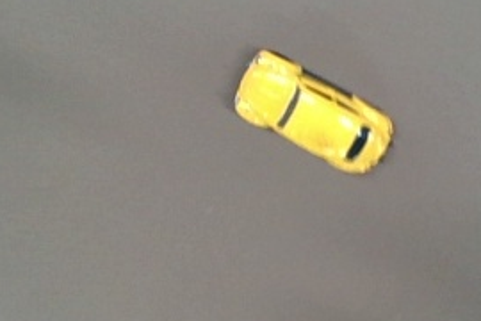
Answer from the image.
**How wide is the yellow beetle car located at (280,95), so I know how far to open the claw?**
4.5 cm

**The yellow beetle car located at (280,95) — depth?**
44.3 cm

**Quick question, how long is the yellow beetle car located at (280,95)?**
10.5 cm

